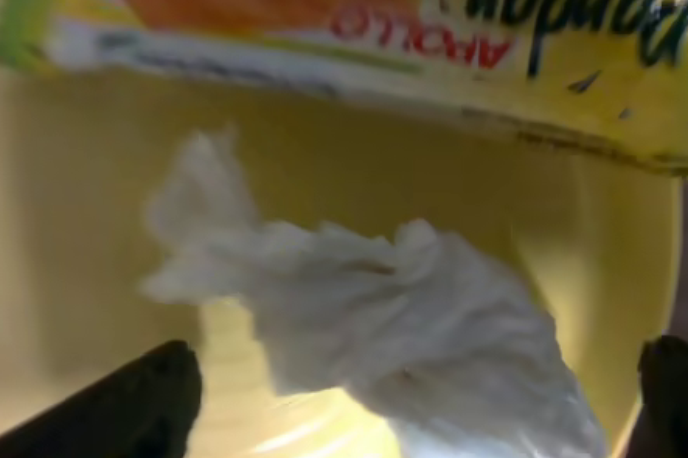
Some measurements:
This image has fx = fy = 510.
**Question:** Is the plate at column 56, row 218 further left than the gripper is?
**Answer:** Yes

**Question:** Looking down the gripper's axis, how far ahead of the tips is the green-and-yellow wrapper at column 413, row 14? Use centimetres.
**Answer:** About 2.2 cm.

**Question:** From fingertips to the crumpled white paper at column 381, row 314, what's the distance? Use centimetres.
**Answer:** Roughly 1.8 cm.

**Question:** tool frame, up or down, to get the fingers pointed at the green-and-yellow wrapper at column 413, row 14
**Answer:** Shift up.

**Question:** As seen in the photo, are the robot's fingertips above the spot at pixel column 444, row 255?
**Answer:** No.

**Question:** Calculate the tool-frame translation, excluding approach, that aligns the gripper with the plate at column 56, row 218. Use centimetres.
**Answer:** Move the gripper 6.7 cm left and 2.5 cm up.

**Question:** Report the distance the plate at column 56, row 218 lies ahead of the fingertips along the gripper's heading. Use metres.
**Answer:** Still 0.011 m.

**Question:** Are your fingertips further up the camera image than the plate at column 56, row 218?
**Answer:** No.

